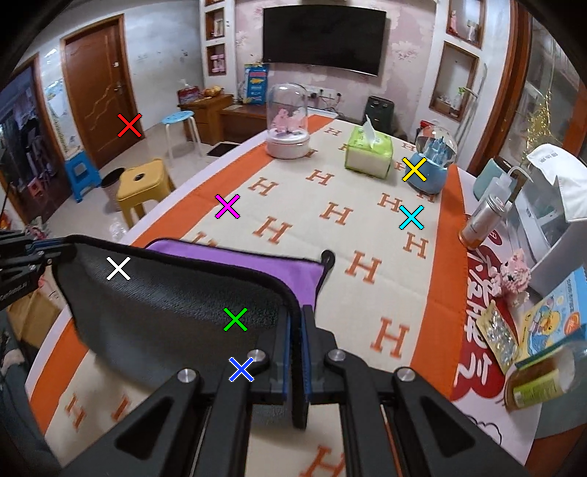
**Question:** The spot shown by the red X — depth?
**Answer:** The camera is 209.1 cm from the spot shown by the red X.

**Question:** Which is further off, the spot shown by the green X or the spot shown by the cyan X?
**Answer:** The spot shown by the cyan X lies farther out.

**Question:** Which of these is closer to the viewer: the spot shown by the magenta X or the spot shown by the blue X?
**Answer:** It looks like the spot shown by the blue X is nearer.

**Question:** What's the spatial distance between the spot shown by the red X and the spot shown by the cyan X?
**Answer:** That's roughly 348.9 cm.

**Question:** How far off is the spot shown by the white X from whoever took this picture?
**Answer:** The spot shown by the white X sits about 20.3 cm away.

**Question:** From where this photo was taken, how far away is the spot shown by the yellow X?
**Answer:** 42.1 cm, roughly.

